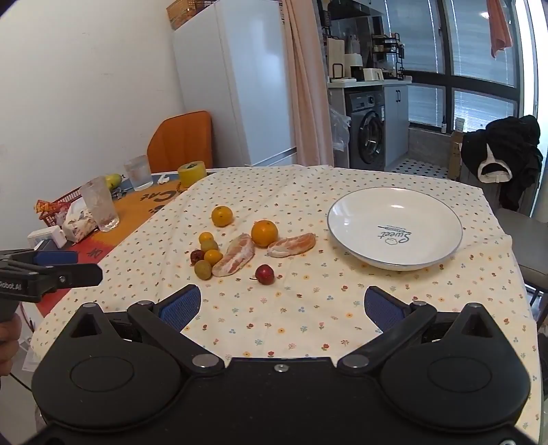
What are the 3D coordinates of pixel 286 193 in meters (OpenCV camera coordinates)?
(0.010, -0.068, 0.536)

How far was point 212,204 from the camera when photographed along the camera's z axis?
55.3 centimetres

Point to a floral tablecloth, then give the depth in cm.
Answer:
(308, 308), 28.4 cm

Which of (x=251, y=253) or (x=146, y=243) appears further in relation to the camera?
(x=146, y=243)

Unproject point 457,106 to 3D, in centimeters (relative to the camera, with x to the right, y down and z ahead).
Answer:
(184.5, -125.6, 198.7)

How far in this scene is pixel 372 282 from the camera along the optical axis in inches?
11.89

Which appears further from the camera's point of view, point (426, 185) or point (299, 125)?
point (299, 125)

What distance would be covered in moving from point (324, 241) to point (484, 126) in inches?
107.13

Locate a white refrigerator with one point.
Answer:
[240,86]

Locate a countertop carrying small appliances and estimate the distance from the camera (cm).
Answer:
(371, 83), 162.3 cm

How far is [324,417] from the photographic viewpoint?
3.9 cm

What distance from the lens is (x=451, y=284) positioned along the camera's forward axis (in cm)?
27.1

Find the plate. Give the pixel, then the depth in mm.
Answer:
(428,209), 378 mm

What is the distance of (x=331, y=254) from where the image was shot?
360mm

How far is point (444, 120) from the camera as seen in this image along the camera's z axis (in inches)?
84.72

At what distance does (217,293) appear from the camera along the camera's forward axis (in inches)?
12.84

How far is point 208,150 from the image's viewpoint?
1161 millimetres

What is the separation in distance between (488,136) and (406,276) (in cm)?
107.3

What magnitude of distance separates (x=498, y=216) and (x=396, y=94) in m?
1.686

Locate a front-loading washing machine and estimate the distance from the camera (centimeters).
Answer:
(368,132), 182.4 centimeters

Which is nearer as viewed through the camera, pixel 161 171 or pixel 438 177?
pixel 161 171

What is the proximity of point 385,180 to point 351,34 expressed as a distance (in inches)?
101.52
